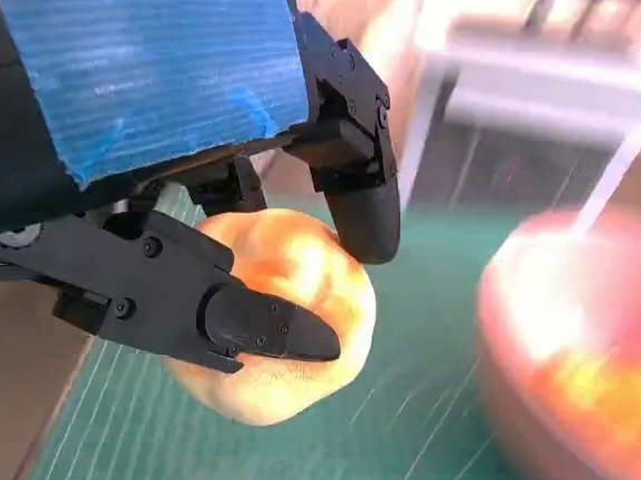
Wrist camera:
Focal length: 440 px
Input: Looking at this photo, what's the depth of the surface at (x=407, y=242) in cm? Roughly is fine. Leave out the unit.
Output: 43
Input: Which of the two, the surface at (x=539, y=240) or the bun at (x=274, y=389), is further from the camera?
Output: surface at (x=539, y=240)
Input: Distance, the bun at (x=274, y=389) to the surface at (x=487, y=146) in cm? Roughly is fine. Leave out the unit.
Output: 89
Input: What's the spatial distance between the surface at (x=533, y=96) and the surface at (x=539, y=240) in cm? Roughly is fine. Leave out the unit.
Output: 63
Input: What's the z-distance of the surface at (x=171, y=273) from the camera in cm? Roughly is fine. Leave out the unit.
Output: 9
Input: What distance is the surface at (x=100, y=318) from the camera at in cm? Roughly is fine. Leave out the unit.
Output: 8
